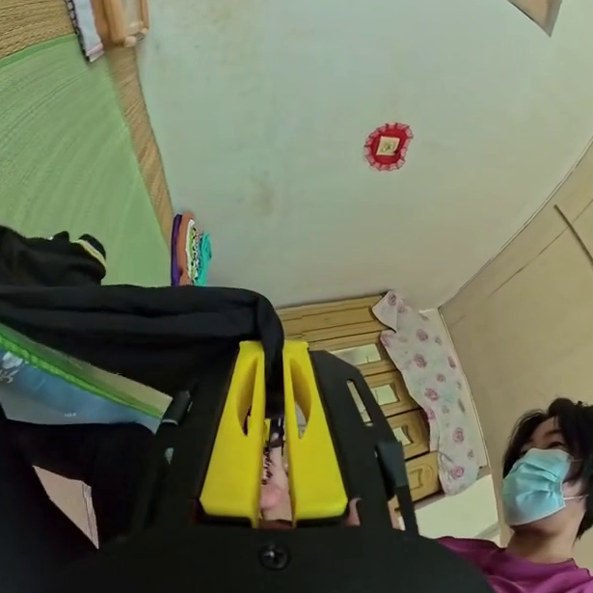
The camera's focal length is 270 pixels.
Depth of the spot at pixel (116, 167) from the viewer? [m]

0.91

Camera-to-spot at pixel (328, 329) range? [m]

3.47

Depth-wise, the spot at pixel (407, 141) or the spot at pixel (247, 258): which comes first?

spot at pixel (407, 141)

